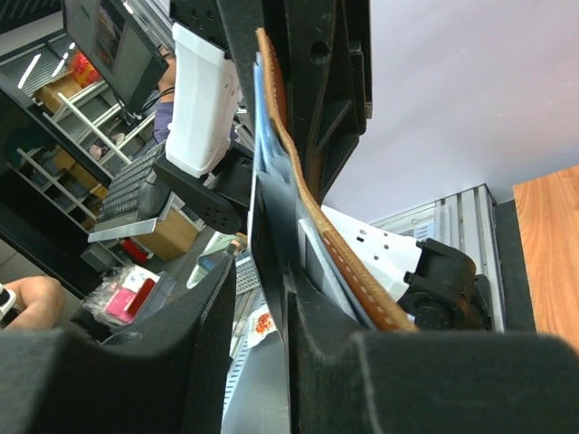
In camera coordinates, the spot at 58,262 has a depth of 3.78 m.
Measured point to point, the spot at 96,120 and the spot at 4,207 are 1.23 m apart.
The spot at 36,200 and the spot at 488,280 are 4.57 m apart.
The direct distance between the spot at 3,181 and the spot at 508,283 works out to 4.67 m.
The spot at 36,200 is farther from the camera than the spot at 488,280 by 3.47 m.
